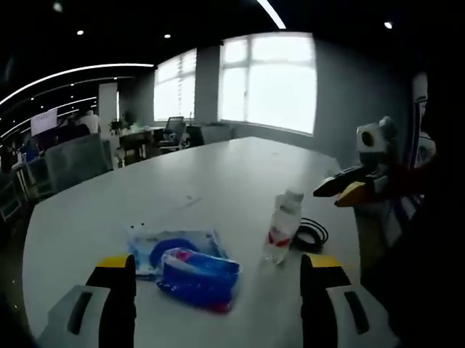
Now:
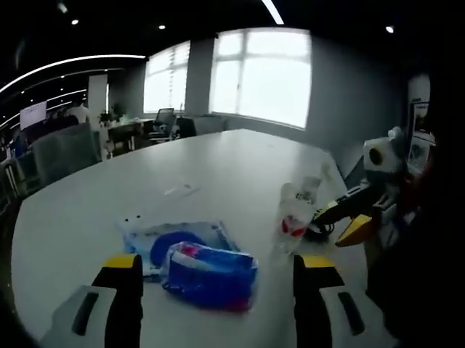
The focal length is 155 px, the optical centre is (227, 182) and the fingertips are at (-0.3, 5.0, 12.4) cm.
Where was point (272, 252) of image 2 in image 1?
[261, 260]
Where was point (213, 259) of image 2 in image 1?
[201, 264]
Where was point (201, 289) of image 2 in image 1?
[189, 289]
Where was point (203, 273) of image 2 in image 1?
[190, 275]
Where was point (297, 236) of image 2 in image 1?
[282, 247]
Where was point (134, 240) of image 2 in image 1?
[137, 244]
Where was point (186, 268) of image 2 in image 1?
[177, 270]
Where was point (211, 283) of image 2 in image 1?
[197, 285]
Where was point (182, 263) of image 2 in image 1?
[173, 266]
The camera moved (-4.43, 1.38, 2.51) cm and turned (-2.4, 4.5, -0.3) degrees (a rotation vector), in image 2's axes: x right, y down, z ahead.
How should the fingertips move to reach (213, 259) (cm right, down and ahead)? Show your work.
Same point in image 1: (201, 264)
Lens distortion: too large to triangulate
Depth ≈ 22.7 cm
Right of the camera ≈ -2.4 cm
Down from the camera ≈ 12.5 cm
From the fingertips = (right, down, depth) − fingertips = (-2.4, 12.5, 22.7) − (-0.3, 5.0, 12.4) = (-2.1, 7.5, 10.3) cm
Between the fingers? no
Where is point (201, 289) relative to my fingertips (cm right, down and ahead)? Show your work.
Same point in image 1: (189, 289)
Lens distortion: too large to triangulate
Depth ≈ 18.7 cm
Right of the camera ≈ -3.9 cm
Down from the camera ≈ 15.9 cm
From the fingertips = (right, down, depth) − fingertips = (-3.9, 15.9, 18.7) − (-0.3, 5.0, 12.4) = (-3.6, 10.9, 6.3) cm
Between the fingers? no
